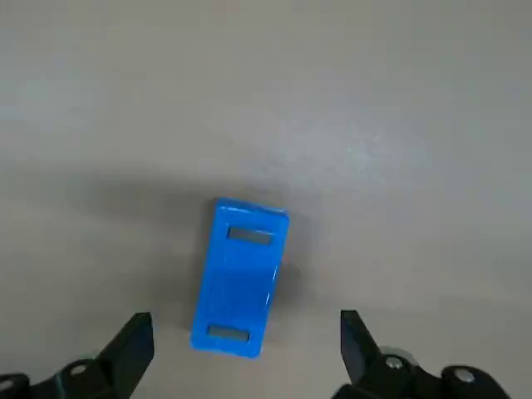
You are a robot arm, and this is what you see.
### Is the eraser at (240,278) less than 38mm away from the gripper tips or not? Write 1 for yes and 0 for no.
0

